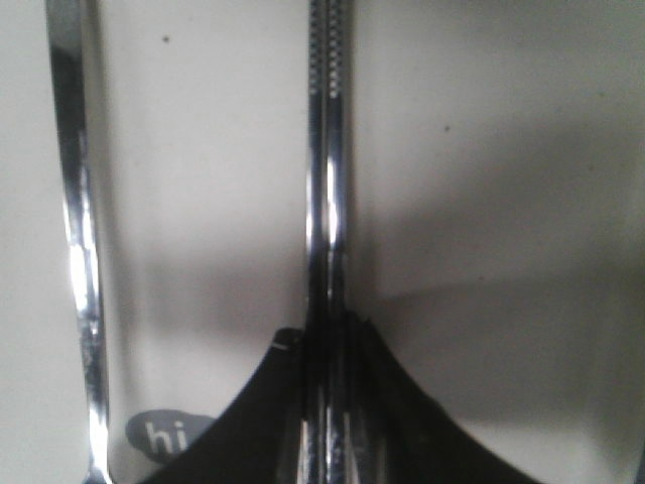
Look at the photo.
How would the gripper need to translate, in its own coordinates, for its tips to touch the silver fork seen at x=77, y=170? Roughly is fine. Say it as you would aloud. sixty-one millimetres left, then forty-two millimetres up, then eighteen millimetres forward
